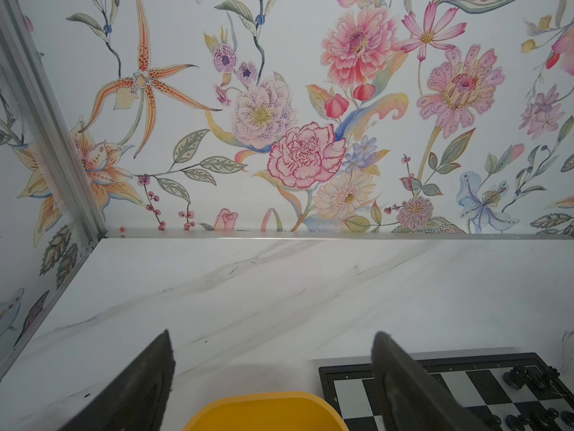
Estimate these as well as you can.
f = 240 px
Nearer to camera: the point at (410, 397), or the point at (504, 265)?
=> The closer one is the point at (410, 397).
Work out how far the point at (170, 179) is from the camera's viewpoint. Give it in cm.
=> Depth: 47.5 centimeters.
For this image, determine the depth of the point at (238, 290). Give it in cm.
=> Somewhere near 41.5 centimeters.
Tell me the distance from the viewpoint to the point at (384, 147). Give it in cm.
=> About 50.5 centimeters.
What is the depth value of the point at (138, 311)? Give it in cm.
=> I'd estimate 36.3 centimeters.
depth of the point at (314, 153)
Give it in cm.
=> Close to 49.2 centimeters.
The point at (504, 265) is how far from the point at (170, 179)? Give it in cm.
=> roughly 71.5 centimeters
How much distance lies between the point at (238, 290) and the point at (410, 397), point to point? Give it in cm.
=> They're about 36.9 centimeters apart.
